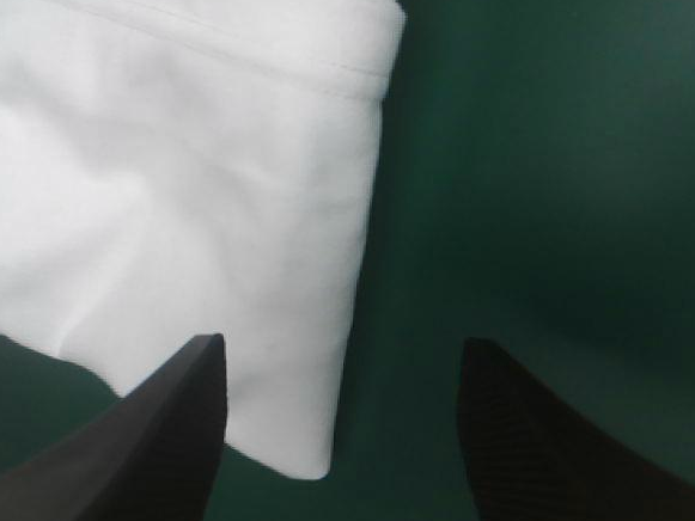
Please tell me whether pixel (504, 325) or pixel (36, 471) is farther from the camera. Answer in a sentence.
Out of pixel (504, 325) and pixel (36, 471), the one further from the camera is pixel (504, 325).

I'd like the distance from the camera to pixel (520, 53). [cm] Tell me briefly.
Pixel (520, 53) has a depth from the camera of 14.3cm.

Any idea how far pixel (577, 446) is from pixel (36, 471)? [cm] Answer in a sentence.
The direct distance between pixel (577, 446) and pixel (36, 471) works out to 6.9cm.

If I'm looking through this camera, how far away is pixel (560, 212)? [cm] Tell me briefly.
The depth at pixel (560, 212) is 14.6cm.

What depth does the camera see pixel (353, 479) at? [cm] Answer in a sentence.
From the look of it, pixel (353, 479) is 19.5cm from the camera.

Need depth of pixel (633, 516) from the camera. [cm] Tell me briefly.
Measured from the camera, pixel (633, 516) is 6.6cm away.

